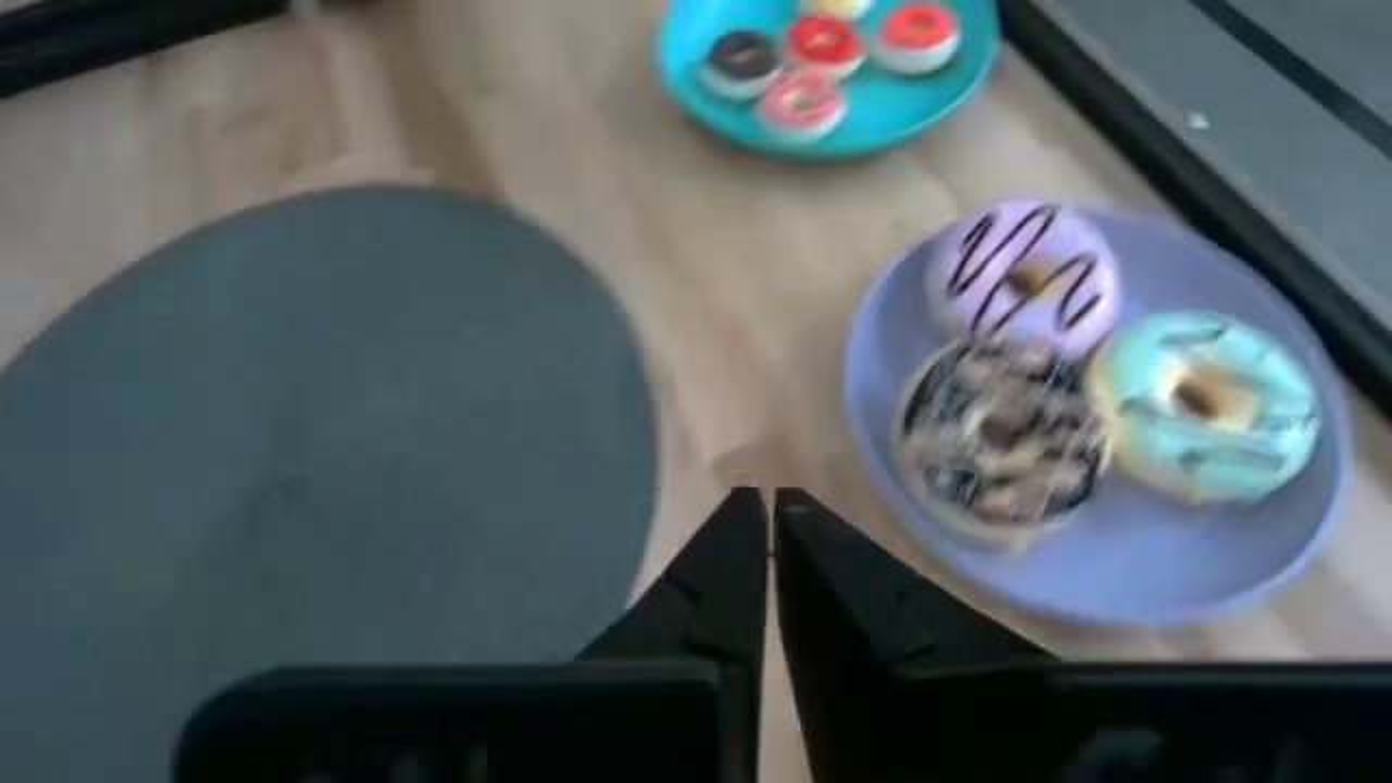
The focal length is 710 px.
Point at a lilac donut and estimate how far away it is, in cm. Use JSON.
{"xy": [1023, 264], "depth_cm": 32.5}
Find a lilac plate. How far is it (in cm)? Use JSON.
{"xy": [1158, 562], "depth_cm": 27.9}
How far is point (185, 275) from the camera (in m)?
0.417
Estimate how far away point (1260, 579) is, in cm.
25.9
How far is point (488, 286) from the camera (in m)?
0.390
